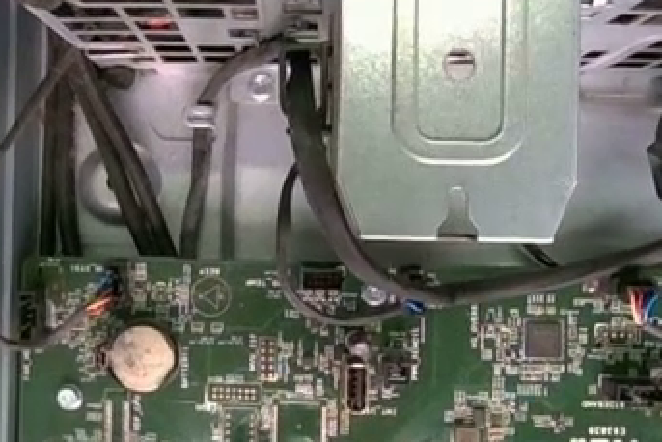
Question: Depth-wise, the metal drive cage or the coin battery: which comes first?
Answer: The metal drive cage is closer to the camera.

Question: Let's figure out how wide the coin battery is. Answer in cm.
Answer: Just about 2.1 cm.

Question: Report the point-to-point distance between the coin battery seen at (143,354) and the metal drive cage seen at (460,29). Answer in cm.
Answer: 13.5 cm or so.

